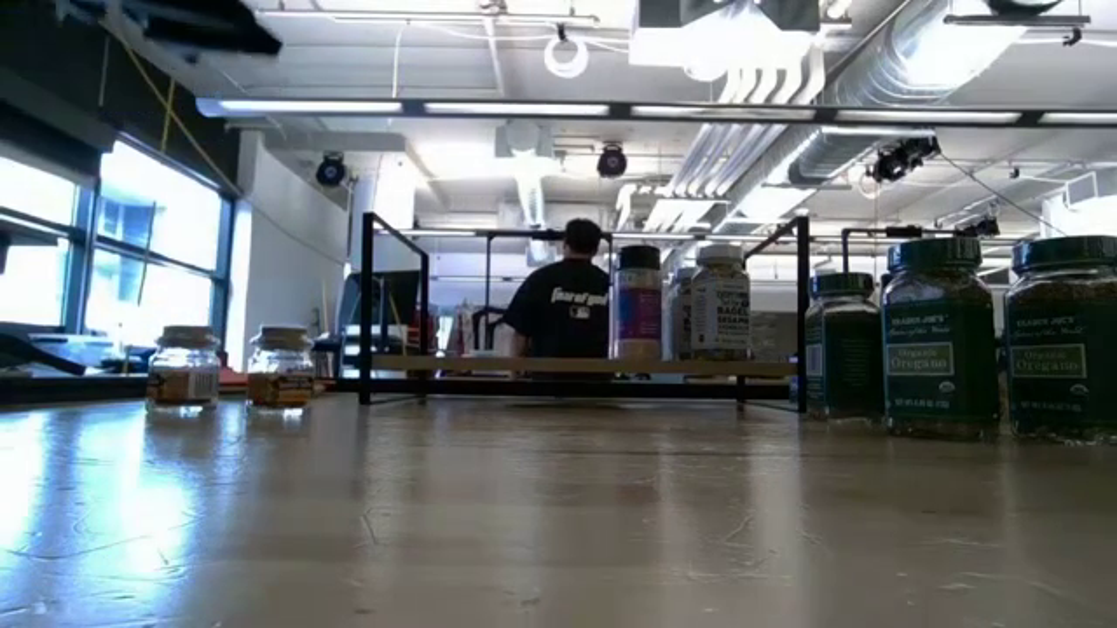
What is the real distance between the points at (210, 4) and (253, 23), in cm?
4.2
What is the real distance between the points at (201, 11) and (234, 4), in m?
0.015
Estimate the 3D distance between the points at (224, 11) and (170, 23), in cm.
6.9
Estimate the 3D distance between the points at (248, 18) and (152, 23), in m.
0.055
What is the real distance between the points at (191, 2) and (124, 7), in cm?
8.7
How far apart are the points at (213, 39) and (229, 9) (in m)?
0.050
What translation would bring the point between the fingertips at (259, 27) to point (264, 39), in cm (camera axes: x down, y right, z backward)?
-0.2, -0.6, -1.7
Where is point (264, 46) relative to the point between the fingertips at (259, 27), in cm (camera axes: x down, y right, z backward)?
0.2, -0.6, -1.7
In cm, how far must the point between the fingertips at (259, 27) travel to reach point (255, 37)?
1.9
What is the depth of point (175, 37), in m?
0.319
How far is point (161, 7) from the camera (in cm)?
27.3
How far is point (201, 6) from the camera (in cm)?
27.2
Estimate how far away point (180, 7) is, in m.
0.270
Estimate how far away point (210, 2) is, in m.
0.273
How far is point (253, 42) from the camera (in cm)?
31.5
